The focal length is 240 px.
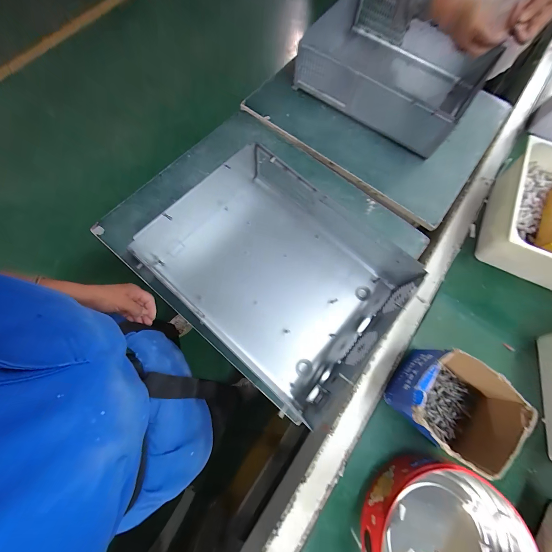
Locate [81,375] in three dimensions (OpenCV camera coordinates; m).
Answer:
(-0.157, 0.081, 0.193)

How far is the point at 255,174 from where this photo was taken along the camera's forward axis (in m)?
0.567

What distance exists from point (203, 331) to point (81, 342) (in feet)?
0.904

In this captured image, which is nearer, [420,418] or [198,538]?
[420,418]

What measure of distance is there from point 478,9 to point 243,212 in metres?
0.689

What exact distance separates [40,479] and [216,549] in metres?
1.073

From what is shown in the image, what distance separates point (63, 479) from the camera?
0.147 m

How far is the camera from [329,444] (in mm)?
430

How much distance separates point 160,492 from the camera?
32.2 cm

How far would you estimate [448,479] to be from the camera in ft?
1.390

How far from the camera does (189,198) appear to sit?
0.464 m

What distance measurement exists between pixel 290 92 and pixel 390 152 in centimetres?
36.9

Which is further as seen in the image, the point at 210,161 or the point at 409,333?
the point at 210,161

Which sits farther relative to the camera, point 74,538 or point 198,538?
point 198,538

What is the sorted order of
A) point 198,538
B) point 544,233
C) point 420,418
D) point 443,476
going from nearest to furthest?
point 420,418, point 443,476, point 544,233, point 198,538

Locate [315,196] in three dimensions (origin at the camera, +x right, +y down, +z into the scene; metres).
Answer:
(0.077, -0.156, 0.468)

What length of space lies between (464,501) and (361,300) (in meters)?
0.386

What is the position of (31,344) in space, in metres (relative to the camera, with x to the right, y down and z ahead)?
(-0.179, 0.050, 0.175)

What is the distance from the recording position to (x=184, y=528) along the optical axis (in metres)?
0.886

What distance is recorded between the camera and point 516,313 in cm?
52.9

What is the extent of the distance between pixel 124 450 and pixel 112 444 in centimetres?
2.2

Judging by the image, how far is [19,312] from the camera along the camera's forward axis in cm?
18.3

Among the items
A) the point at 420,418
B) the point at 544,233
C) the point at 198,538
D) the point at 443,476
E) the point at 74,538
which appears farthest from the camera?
the point at 198,538
